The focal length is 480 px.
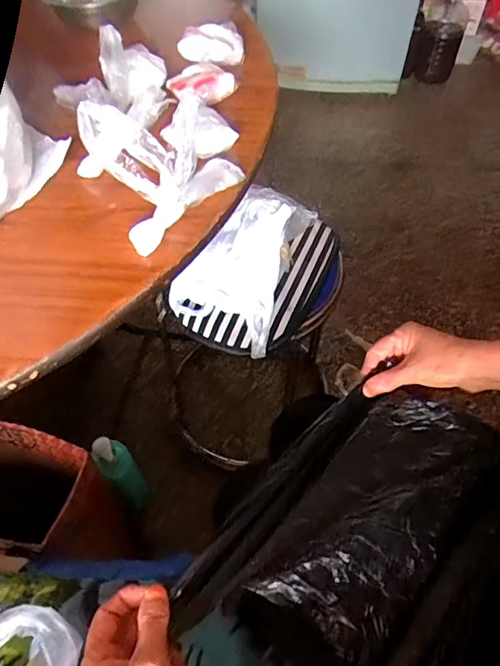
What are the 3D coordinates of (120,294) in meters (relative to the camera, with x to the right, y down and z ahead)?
(-0.093, -0.027, 0.342)

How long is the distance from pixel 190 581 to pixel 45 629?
123 millimetres

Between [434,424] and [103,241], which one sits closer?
[103,241]

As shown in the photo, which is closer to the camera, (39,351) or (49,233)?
(39,351)

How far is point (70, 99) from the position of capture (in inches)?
18.40

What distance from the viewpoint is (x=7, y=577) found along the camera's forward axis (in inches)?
20.18

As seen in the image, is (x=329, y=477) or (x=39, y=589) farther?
(x=39, y=589)

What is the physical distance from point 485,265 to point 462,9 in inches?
53.30

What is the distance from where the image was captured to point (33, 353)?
0.314m

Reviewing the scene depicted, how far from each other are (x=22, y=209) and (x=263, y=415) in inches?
33.41

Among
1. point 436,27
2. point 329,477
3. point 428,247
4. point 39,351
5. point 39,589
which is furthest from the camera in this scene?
point 436,27

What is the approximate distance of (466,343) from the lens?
48.1cm

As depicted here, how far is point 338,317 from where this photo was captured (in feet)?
4.137

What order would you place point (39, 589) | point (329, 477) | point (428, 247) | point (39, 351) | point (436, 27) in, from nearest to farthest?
point (39, 351) < point (329, 477) < point (39, 589) < point (428, 247) < point (436, 27)

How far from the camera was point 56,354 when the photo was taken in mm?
318

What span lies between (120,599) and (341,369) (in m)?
0.859

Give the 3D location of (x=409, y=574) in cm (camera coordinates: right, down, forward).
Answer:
(13.3, 20.1, 39.6)

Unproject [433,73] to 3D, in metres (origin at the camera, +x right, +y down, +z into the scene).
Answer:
(0.855, -1.213, 2.225)

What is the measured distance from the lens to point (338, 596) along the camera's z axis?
1.239 feet

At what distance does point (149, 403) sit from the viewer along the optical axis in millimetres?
1107

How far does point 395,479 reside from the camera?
433 mm

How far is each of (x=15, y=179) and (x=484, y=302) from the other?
1215 millimetres

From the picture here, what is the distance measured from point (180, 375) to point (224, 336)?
0.496 meters
